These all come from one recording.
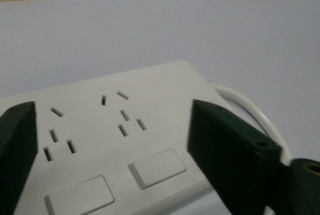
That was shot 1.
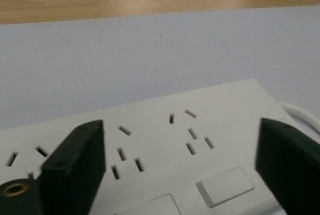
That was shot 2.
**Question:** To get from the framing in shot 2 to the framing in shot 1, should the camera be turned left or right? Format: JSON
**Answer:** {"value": "right"}

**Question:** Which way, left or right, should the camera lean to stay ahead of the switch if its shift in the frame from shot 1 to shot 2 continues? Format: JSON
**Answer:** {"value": "right"}

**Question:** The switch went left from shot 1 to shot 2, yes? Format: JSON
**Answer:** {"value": "no"}

